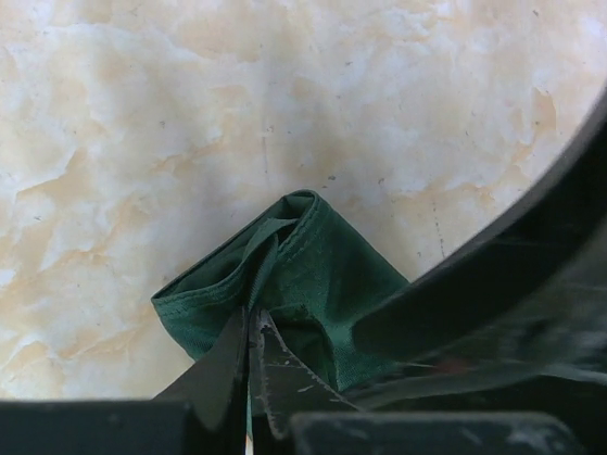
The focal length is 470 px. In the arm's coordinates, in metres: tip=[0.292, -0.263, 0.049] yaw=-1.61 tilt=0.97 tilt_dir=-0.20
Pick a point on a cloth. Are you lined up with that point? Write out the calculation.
Cloth: pixel (295, 266)
Going straight down, the gripper lands at: (230, 317)
Error right in the picture ≈ 0.018 m
Error up in the picture ≈ 0.019 m
Picture right, in the arm's axes = (cos(yaw), sin(yaw)) = (cos(-1.61), sin(-1.61)) = (-0.039, -0.999)
Picture up, in the arm's axes = (-sin(yaw), cos(yaw)) = (0.999, -0.039)
Move = error right × picture right + error up × picture up = 0.018 × (-0.039, -0.999) + 0.019 × (0.999, -0.039) = (0.018, -0.019) m
Target = tip + move = (0.292, -0.263) + (0.018, -0.019) = (0.310, -0.282) m
Distance to move = √(0.018² + (-0.019)²) = 0.026 m
Lined up (within 0.02 m)? 0.026 ≥ 0.02, so no
